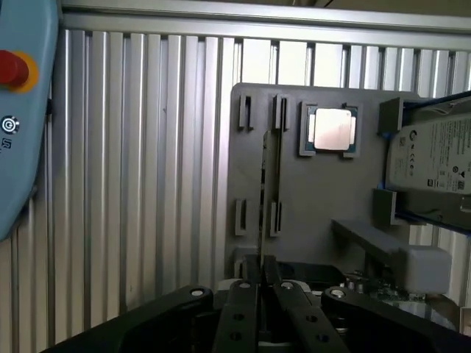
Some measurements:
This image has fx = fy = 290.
**Question:** With y growing downward, would a filter keeping objects whose y is smaller than the y of the square silver processor chip @ x=333, y=126 keep the grey plastic holder block @ x=421, y=268?
(1) yes
(2) no
**Answer:** 2

**Question:** Would pushing the square silver processor chip @ x=333, y=126 to the left, as seen from the camera, move it toward the grey plastic holder block @ x=421, y=268?
(1) no
(2) yes
**Answer:** 1

**Question:** Measuring in pixels up from the bottom edge of the photo, is the grey plastic holder block @ x=421, y=268 at a lesser height than the square silver processor chip @ x=333, y=126?
(1) yes
(2) no
**Answer:** 1

**Question:** Using column numbers that increase to the right, is the column of the grey plastic holder block @ x=421, y=268 the bigger number compared with the square silver processor chip @ x=333, y=126?
(1) no
(2) yes
**Answer:** 2

